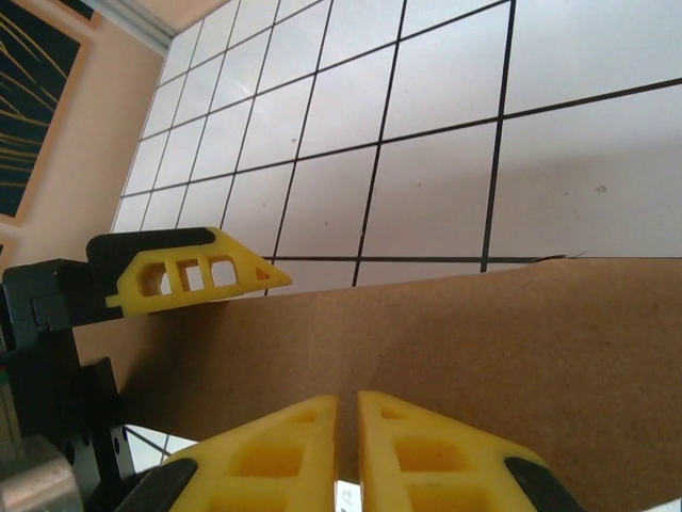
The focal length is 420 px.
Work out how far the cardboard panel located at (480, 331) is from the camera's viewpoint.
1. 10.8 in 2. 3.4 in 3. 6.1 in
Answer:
2
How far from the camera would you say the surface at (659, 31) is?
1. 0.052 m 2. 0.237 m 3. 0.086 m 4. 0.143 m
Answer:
2
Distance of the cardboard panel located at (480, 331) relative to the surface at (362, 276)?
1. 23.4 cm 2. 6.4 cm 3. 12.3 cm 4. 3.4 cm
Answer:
1
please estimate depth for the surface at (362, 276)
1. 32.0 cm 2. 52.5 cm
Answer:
1
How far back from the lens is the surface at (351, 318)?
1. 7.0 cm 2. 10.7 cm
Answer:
2
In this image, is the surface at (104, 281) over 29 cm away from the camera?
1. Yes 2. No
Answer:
2
